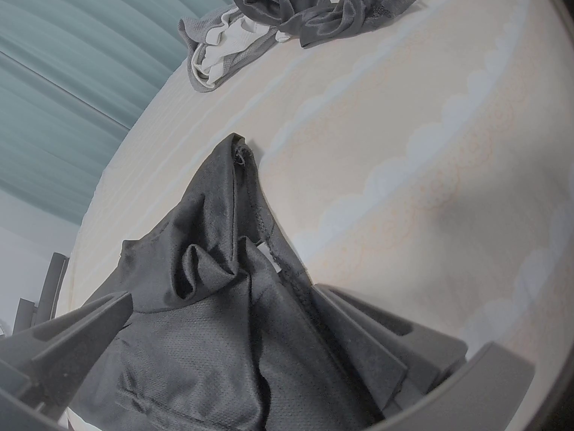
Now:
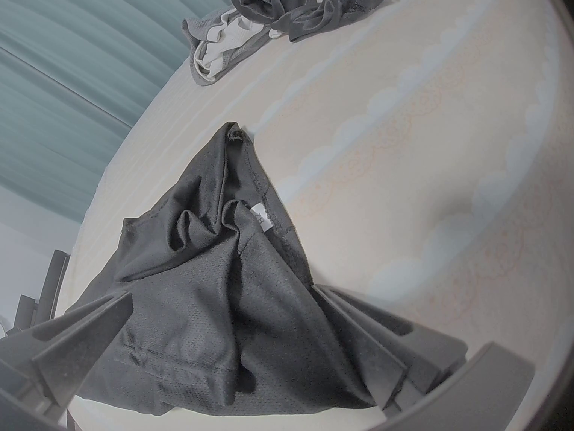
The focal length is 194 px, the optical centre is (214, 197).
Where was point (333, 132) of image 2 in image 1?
[365, 177]
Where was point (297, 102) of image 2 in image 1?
[316, 128]
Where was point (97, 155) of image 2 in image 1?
[95, 157]
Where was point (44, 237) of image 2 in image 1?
[43, 240]
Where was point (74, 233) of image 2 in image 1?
[72, 237]
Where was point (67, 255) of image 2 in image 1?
[66, 258]
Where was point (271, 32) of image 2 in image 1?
[278, 34]
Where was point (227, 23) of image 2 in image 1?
[229, 24]
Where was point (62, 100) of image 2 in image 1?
[59, 102]
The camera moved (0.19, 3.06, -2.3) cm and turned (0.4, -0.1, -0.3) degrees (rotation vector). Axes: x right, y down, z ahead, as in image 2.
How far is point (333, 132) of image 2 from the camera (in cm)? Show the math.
Match in image 1: (365, 177)
Lens distortion: too large to triangulate
Depth ≈ 10.5 cm
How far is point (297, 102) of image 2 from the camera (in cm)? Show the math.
Match in image 1: (316, 128)
Lens distortion: too large to triangulate
Depth ≈ 13.9 cm
